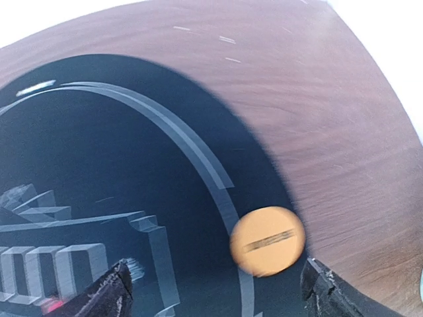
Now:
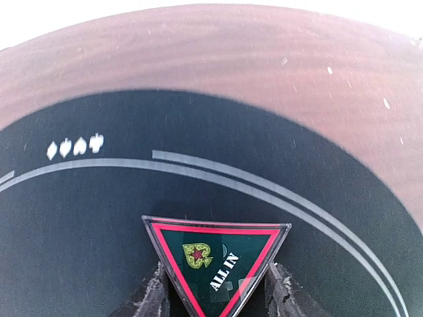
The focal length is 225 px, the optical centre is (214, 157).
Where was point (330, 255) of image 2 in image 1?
[143, 117]
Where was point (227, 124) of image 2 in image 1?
[103, 63]
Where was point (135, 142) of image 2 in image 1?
[61, 78]
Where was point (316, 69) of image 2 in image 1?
[171, 28]
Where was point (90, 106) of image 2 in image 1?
[45, 68]
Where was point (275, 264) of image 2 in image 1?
on the gripper
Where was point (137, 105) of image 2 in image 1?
[66, 63]
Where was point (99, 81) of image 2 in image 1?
[52, 56]
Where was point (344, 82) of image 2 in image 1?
[191, 31]
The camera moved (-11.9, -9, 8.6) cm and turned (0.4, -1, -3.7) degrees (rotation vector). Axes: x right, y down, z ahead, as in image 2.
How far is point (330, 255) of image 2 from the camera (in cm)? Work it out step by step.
Match in image 1: (143, 117)
Lens distortion: too large to triangulate
Depth ≈ 10.2 cm
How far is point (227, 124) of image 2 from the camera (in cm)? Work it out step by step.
Match in image 1: (103, 63)
Lens distortion: too large to triangulate
Depth ≈ 12.7 cm
